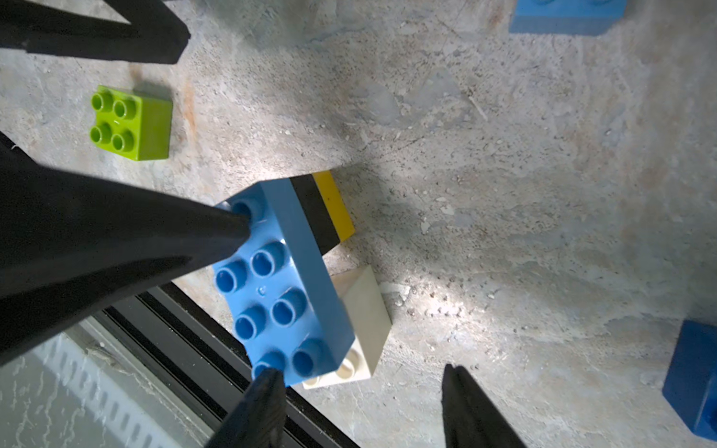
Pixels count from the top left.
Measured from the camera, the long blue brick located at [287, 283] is 108 millimeters away.
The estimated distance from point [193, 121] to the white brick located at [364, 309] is 127 millimeters.
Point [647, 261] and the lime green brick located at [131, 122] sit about 237 millimeters from each other.
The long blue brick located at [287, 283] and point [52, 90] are 205 millimeters apart.
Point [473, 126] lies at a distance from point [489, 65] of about 23 millimeters.
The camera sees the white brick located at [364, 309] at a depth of 141 millimeters.
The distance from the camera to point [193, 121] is 168 millimeters.
